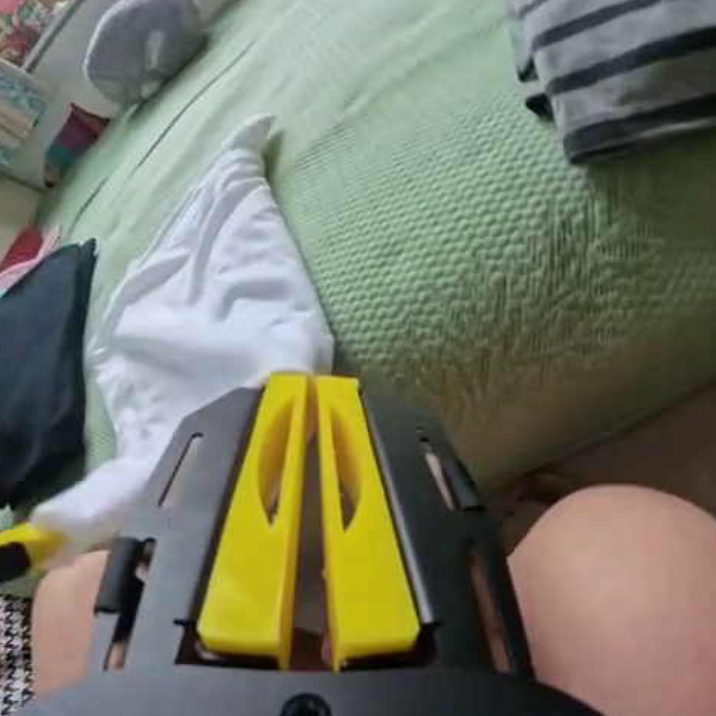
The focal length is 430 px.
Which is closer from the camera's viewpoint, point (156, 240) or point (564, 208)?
point (564, 208)

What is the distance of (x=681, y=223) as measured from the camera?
0.162 meters

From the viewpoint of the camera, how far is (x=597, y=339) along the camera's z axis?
18.4 centimetres

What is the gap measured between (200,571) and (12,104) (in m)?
1.741

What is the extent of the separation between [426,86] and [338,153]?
79mm

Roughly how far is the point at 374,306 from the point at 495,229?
0.073m

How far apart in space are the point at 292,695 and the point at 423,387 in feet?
0.600

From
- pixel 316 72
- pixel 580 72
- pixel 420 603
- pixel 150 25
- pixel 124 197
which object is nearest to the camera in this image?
pixel 420 603

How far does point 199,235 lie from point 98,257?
1.217 feet

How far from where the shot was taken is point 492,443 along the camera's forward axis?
0.224 m

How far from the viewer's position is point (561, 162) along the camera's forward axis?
185 millimetres

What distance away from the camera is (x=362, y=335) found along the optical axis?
0.750ft

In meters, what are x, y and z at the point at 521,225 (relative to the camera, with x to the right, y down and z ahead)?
(0.078, -0.064, 0.192)

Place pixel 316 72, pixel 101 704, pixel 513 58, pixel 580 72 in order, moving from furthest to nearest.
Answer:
pixel 316 72 → pixel 513 58 → pixel 580 72 → pixel 101 704

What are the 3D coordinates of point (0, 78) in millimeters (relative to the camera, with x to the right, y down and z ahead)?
(-1174, -987, 946)

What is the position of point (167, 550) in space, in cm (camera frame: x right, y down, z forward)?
(-3.3, 3.3, 6.5)

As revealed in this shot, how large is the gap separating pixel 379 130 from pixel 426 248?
0.118 meters

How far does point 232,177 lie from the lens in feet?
1.065

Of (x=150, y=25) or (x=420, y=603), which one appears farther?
(x=150, y=25)

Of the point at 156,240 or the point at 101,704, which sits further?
the point at 156,240

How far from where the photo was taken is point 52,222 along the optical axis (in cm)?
108.8

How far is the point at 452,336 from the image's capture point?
0.207m

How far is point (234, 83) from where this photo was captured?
52.1cm
